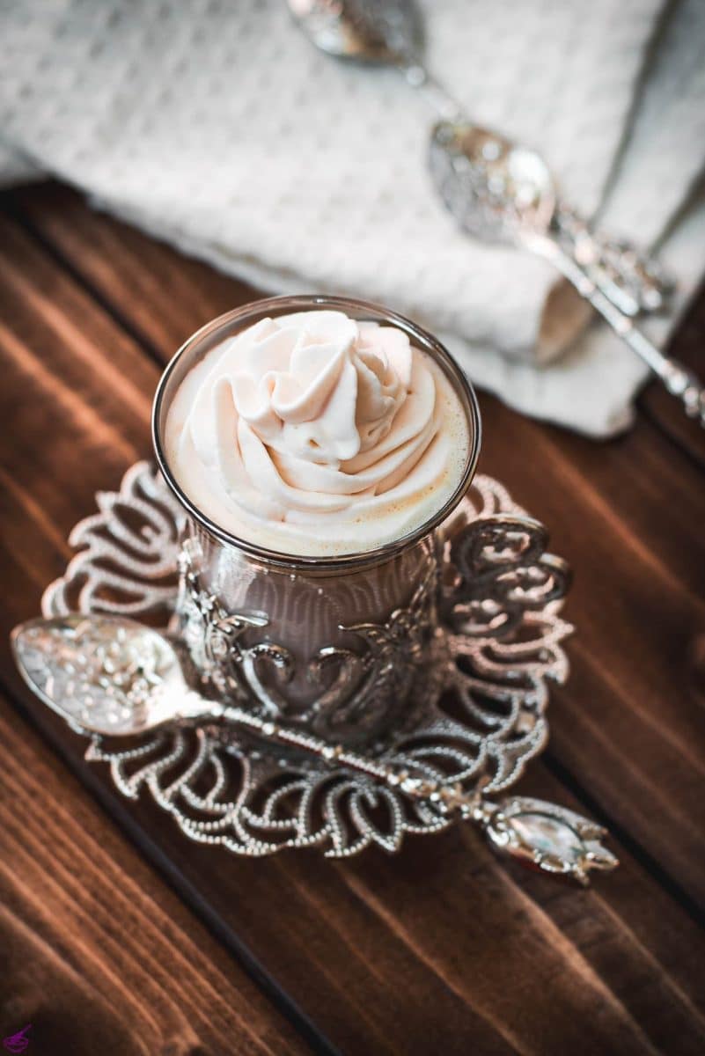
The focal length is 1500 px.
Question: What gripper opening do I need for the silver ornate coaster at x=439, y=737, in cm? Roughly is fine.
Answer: Something like 11 cm.

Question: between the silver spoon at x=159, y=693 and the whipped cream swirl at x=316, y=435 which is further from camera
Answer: It's the silver spoon.

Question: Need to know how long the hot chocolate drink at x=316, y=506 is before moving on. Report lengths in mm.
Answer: It's about 80 mm long.

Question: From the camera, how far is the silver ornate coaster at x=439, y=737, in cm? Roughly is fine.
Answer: It's roughly 32 cm from the lens.

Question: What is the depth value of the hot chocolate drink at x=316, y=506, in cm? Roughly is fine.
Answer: Looks like 27 cm.

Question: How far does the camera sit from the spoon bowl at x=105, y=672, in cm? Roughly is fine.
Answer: Looks like 31 cm.

